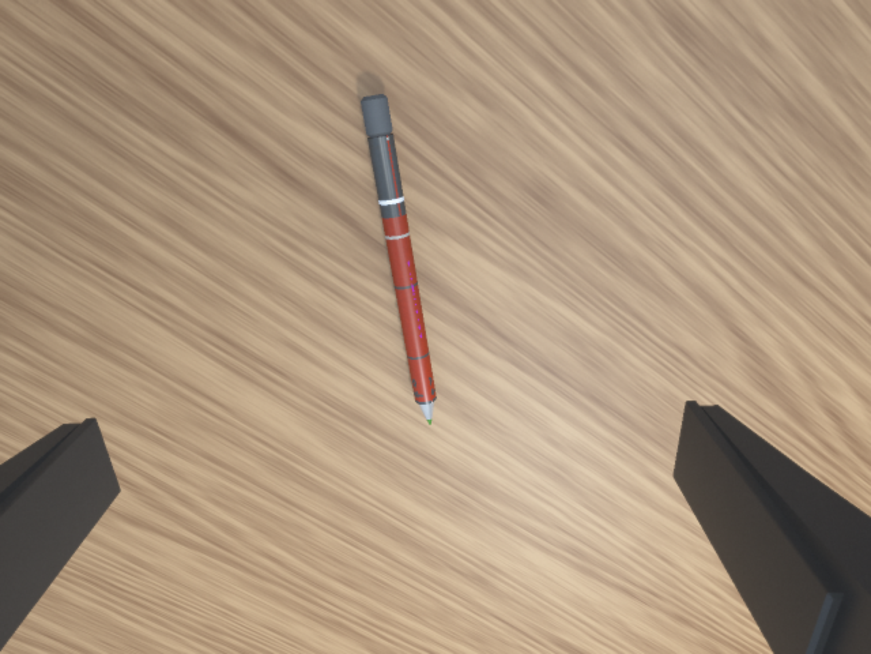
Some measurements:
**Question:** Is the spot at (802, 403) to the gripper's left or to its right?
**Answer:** right

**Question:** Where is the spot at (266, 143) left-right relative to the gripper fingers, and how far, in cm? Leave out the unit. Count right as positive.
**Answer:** -4.2

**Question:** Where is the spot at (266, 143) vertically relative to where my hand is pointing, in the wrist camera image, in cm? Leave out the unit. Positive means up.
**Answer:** 3.7

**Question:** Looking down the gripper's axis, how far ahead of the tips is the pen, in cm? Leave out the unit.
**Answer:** 8.4

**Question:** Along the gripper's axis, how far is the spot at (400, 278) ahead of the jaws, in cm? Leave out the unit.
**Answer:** 8.4

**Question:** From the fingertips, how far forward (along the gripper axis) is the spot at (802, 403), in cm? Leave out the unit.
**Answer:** 9.3

